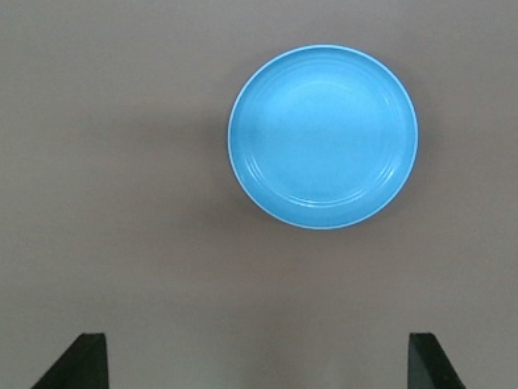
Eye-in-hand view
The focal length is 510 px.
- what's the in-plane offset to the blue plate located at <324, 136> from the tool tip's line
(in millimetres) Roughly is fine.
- Right 45 mm and up 44 mm
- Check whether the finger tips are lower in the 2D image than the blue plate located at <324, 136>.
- Yes
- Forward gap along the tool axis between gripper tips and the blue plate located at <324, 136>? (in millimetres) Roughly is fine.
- 388 mm
